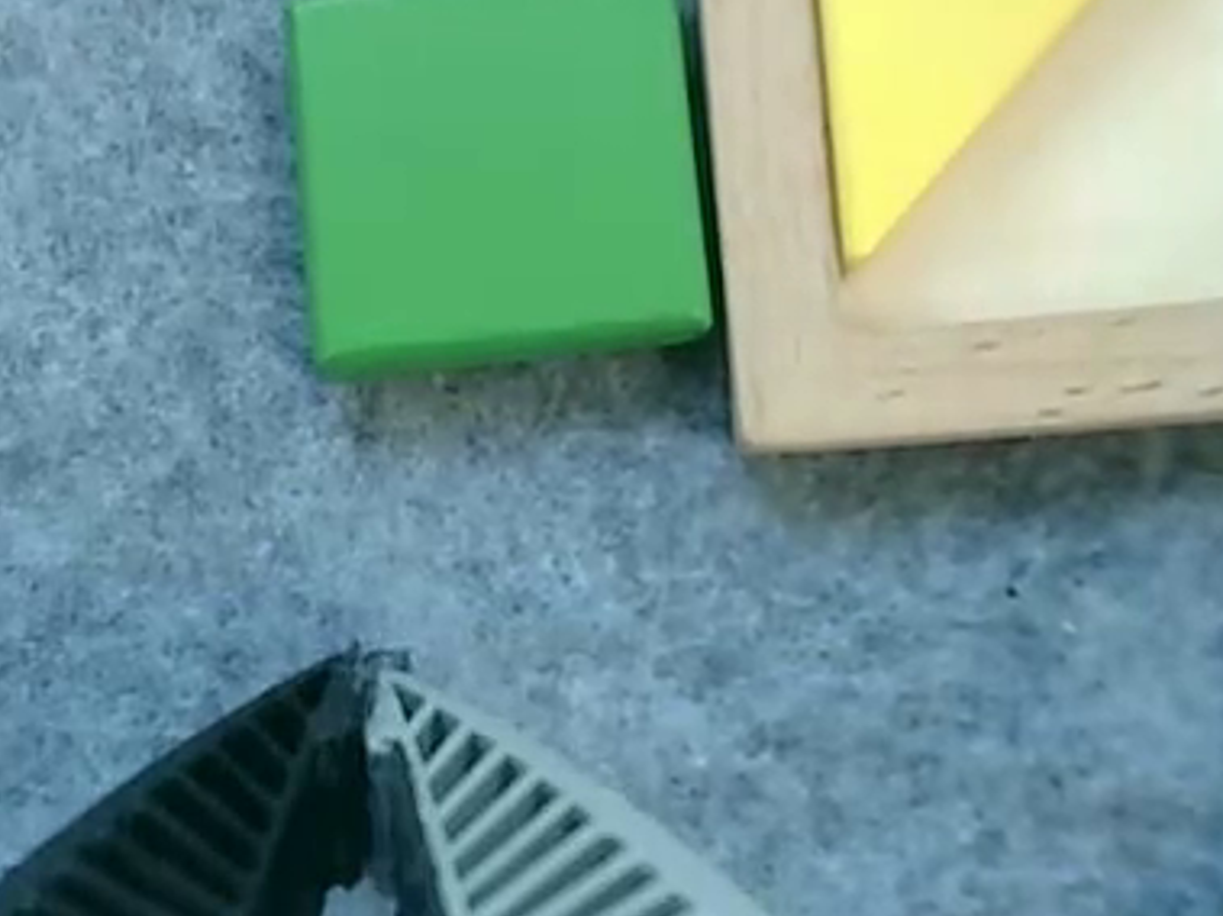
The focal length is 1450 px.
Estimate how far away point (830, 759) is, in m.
0.125
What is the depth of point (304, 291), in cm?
13.5
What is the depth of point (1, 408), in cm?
13.7
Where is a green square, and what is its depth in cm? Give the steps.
Position in the image: (501, 156)
Edge pixels: (299, 183), (693, 138)
Span in the image = sqrt((693 - 299)^2 + (183 - 138)^2) = 397 px
True span: about 3.4 cm
Distance from the camera = focal length * true span / span in the image = 1450 * 3.4 / 397 = 12.4 cm
